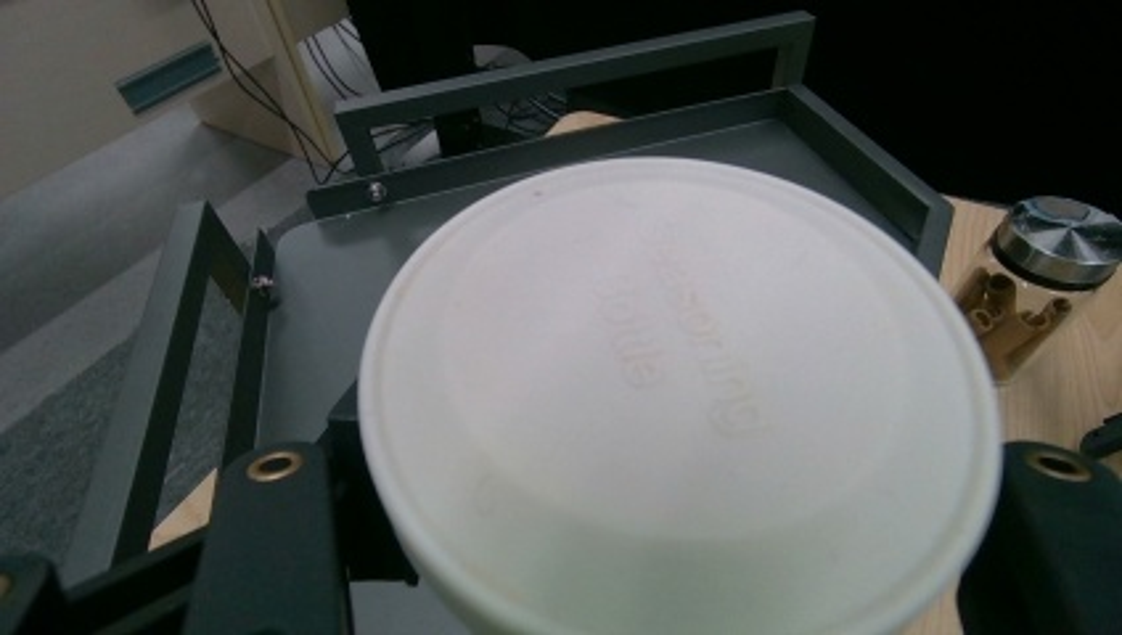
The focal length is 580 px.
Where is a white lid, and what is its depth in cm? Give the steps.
Pixel: (676, 398)
Endpoints: (361, 396), (996, 396)
Size in the image = 996 - 361 = 635 px
Physical size ≈ 7.6 cm
Depth = focal length · physical size / size in the image = 580 · 7.6 / 635 = 6.9 cm
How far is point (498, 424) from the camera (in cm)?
6.7
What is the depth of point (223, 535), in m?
0.064
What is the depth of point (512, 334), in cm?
7.5
